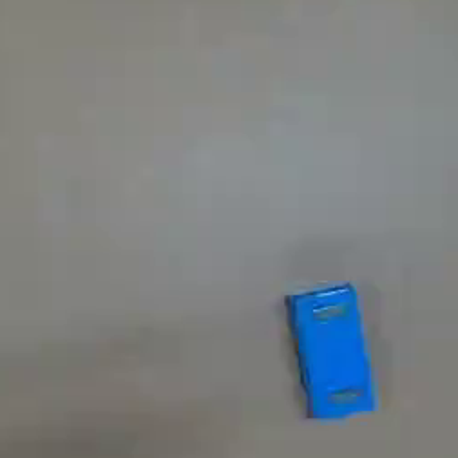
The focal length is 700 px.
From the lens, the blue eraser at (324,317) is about 58.5 cm away.
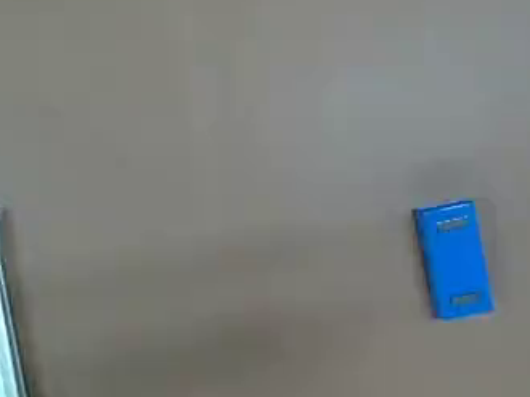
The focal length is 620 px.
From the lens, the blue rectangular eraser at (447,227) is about 58.5 cm away.
